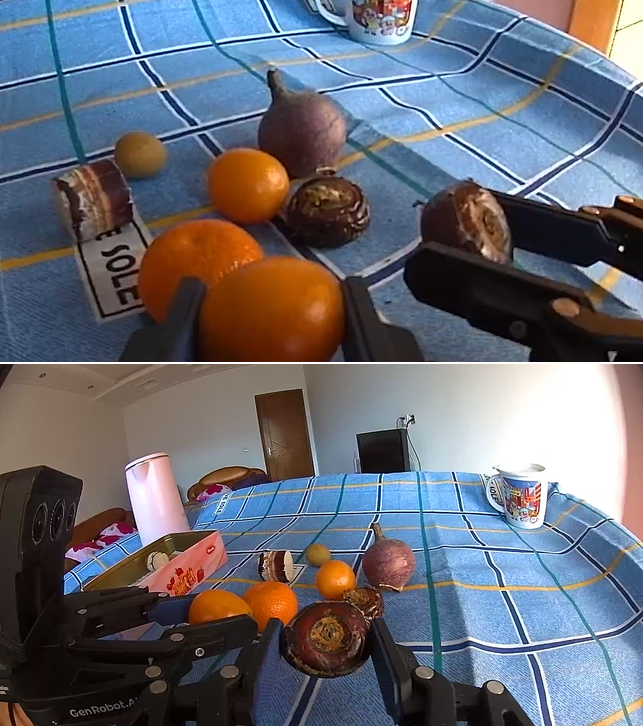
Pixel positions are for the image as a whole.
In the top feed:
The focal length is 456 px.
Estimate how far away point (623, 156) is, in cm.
28.5
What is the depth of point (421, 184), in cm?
24.3
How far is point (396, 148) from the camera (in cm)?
27.2
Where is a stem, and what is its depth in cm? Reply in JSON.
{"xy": [276, 85], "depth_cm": 24.1}
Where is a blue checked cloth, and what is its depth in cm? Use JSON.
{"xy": [2, 127], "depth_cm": 29.2}
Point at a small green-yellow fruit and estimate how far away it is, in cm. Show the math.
Location: (140, 153)
Edges: (113, 155), (167, 155)
Apparent size = 167 - 113 = 54 px
Physical size ≈ 3.0 cm
Depth = focal length × physical size / apparent size = 456 × 3.0 / 54 = 25.3 cm
